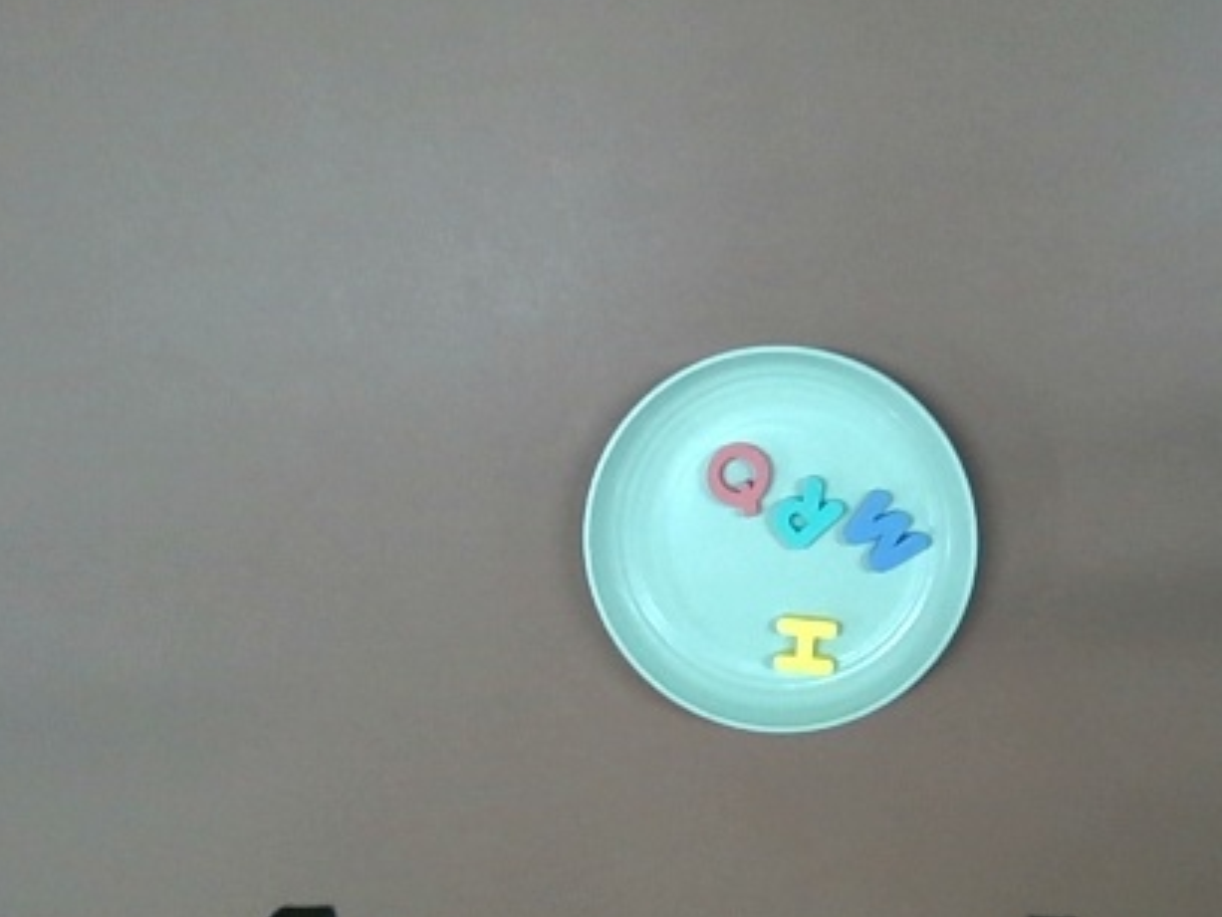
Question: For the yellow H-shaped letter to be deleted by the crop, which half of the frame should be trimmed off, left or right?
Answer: right

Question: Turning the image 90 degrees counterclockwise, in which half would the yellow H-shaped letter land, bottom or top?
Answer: top

